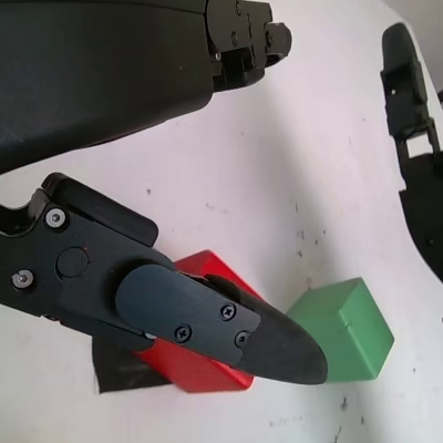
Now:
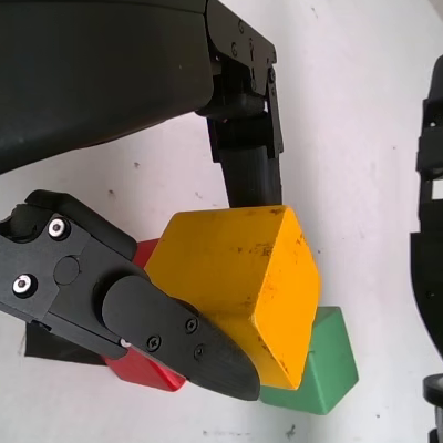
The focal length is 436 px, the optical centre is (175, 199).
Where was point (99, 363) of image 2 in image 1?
[165, 383]
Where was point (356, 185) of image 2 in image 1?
[340, 162]
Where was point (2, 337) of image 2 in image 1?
[75, 378]
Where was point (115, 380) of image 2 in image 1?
[184, 395]
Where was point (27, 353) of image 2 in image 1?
[101, 390]
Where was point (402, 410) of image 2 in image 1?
[433, 359]
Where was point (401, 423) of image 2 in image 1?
[435, 371]
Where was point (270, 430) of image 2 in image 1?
[326, 406]
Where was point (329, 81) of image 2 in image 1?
[292, 73]
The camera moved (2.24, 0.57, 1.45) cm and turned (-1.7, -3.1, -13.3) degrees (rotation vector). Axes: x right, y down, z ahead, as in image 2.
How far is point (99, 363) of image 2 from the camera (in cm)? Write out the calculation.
In image 1: (165, 383)
Lens distortion: small
Corrected for the turn = (165, 383) rotated by (1.7, 3.1, 13.3) degrees = (148, 363)
Disparity in x = 148 - 99 = 49 px
Pixels from centre = 148 - 175 = -27 px
Depth = (focal length * move right - pixels from centre * move ahead) / disparity = (436 * 2.24 - (-27) * 1.45) / 49 = (976.64 - (-39.15)) / 49 = 1015.79 / 49 = 20.7 cm
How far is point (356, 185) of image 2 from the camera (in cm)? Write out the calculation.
In image 1: (340, 162)
Lens distortion: small
Corrected for the turn = (340, 162) rotated by (1.7, 3.1, 13.3) degrees = (373, 191)
Disparity in x = 373 - 356 = 17 px
Pixels from centre = 373 - 175 = 198 px
Depth = (focal length * move right - pixels from centre * move ahead) / disparity = (436 * 2.24 - 198 * 1.45) / 17 = (976.64 - 287.1) / 17 = 689.54 / 17 = 40.6 cm
